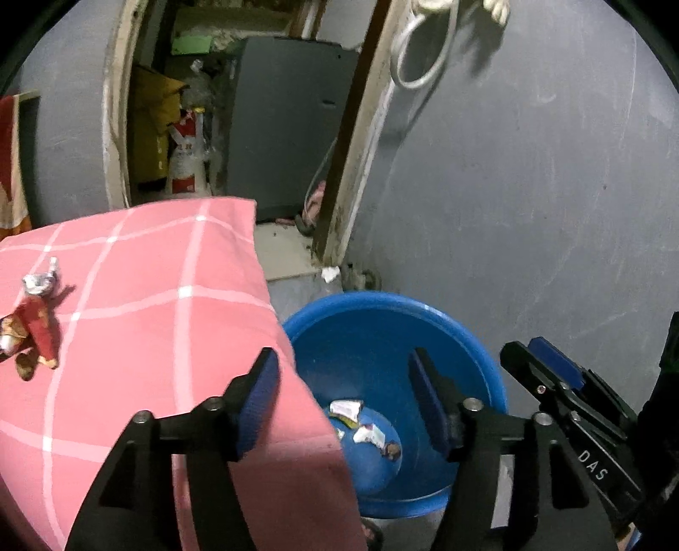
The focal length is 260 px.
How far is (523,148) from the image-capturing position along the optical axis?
0.417 metres

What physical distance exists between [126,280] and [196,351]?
102mm

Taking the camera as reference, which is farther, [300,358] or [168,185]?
[168,185]

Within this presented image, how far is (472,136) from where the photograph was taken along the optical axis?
20.58 inches

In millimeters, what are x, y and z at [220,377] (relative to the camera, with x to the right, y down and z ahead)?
(-61, 47, 116)

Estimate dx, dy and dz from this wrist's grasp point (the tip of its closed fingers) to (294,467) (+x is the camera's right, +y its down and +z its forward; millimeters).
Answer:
(-22, 52, -30)

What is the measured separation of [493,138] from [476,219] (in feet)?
0.710

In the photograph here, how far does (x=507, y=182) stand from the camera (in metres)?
0.482

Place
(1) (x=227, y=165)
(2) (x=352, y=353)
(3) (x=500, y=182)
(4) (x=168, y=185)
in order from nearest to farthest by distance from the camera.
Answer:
(2) (x=352, y=353), (3) (x=500, y=182), (1) (x=227, y=165), (4) (x=168, y=185)

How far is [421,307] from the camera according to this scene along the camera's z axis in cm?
33.8

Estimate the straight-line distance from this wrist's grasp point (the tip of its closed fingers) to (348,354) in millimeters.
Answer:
263

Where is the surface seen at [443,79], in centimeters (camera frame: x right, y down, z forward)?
(29.3, -59.2, 52.9)

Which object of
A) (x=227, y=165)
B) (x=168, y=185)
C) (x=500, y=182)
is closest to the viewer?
(x=500, y=182)

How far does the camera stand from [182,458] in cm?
8.0

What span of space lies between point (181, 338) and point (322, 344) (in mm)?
232

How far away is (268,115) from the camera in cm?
81.1

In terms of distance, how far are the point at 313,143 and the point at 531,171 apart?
86.7 centimetres

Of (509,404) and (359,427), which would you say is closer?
(359,427)

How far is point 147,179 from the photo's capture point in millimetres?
1122

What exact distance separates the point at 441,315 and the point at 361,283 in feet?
2.081

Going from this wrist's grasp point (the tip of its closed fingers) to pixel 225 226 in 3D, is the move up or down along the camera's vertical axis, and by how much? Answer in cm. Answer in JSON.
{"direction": "up", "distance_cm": 9.2}

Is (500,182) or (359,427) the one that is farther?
(500,182)

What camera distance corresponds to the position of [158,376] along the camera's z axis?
0.346 ft

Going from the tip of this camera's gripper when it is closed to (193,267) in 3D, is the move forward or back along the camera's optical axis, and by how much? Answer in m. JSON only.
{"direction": "forward", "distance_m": 0.035}

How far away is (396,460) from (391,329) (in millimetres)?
268

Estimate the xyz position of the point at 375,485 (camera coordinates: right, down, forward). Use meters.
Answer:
(0.061, 0.356, 0.358)

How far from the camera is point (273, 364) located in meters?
0.120
